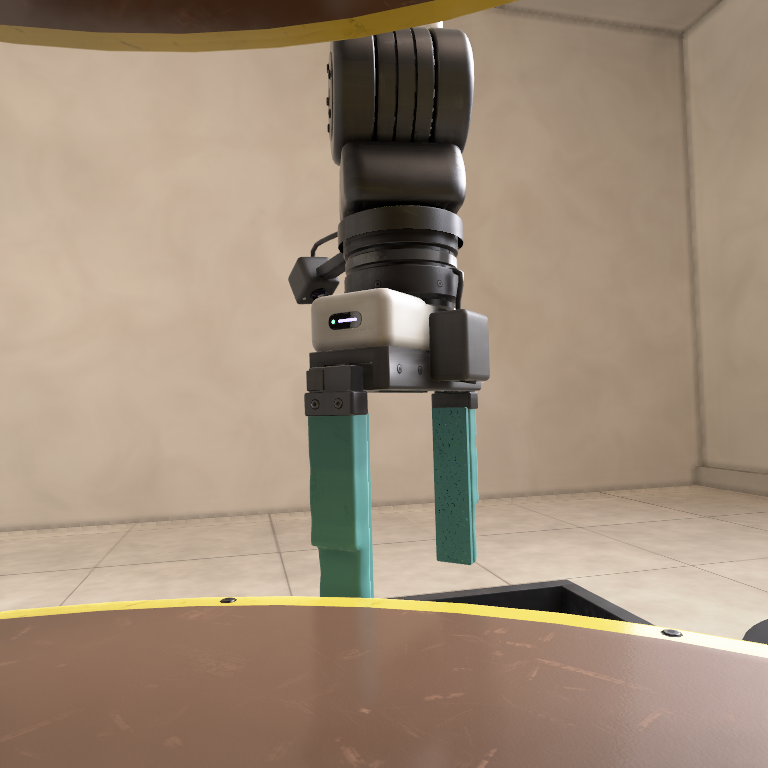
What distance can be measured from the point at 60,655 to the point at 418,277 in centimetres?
21.6

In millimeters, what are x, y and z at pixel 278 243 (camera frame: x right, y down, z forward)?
(-525, -699, 2941)

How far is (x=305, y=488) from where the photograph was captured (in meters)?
2.921

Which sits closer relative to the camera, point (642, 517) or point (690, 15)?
point (642, 517)

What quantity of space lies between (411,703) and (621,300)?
3.566 m

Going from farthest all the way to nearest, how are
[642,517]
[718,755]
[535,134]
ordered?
[535,134], [642,517], [718,755]

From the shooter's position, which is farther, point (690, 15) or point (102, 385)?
point (690, 15)

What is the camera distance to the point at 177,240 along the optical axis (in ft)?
9.281

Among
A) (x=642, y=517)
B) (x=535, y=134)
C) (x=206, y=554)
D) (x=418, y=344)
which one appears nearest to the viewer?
(x=418, y=344)

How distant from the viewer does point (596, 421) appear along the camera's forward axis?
3315 mm

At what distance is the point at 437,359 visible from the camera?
30.0 centimetres

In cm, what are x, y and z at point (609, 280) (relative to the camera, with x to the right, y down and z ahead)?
(128.7, -59.1, 337.3)

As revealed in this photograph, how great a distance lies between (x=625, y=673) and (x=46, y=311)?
118.95 inches

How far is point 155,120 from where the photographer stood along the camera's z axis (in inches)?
111.36

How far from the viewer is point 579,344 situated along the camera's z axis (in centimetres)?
331.1

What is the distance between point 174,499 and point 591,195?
276.9 cm

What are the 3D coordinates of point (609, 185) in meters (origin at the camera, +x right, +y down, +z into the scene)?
(1.297, -1.142, 3.399)

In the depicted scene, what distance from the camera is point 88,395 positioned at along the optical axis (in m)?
2.708

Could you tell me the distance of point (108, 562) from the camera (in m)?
2.021

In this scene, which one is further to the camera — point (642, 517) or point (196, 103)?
point (196, 103)

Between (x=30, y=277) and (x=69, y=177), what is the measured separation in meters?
0.497

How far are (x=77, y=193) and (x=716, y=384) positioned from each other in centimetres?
347.7

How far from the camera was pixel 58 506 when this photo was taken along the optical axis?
2660mm
